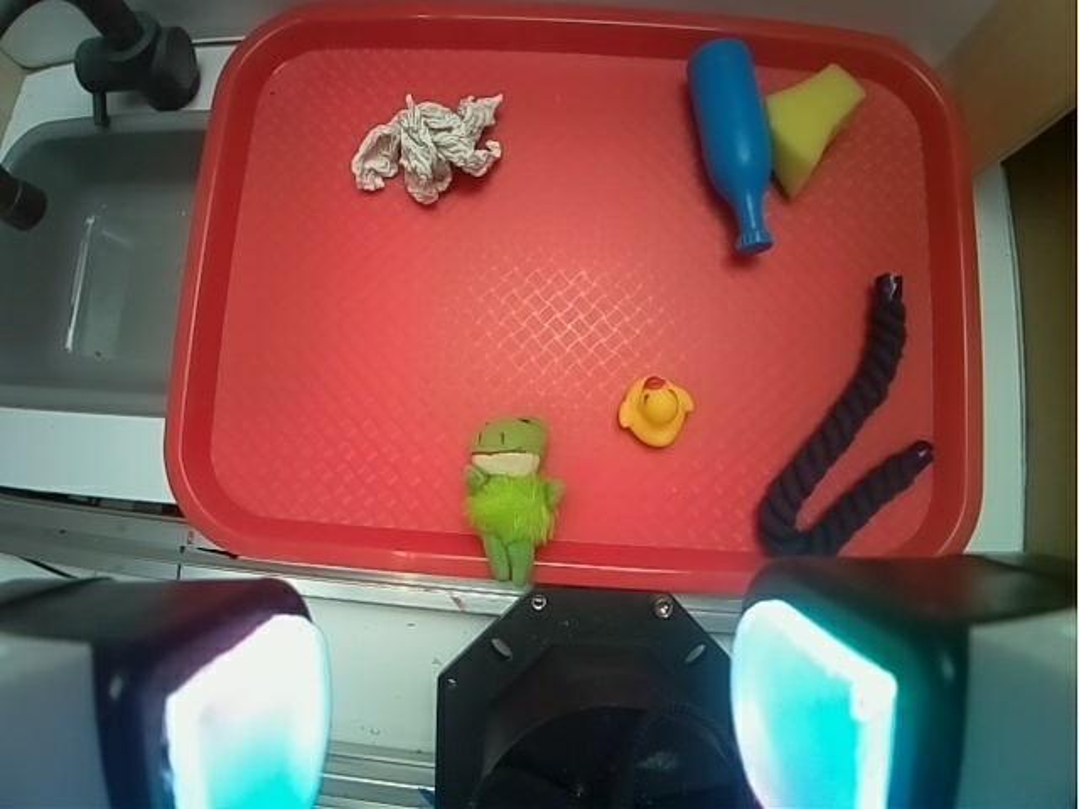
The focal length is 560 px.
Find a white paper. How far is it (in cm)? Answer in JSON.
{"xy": [425, 145], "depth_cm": 27.5}
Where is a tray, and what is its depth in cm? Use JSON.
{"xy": [422, 337], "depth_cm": 29.3}
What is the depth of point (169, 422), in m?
0.28
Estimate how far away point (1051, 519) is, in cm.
26.6
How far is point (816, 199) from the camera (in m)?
0.29
